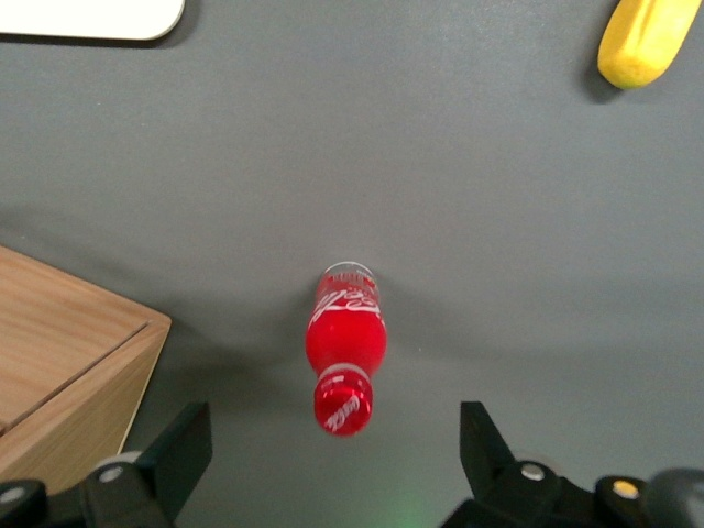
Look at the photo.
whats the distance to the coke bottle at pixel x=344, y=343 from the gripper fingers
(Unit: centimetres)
8.4 centimetres
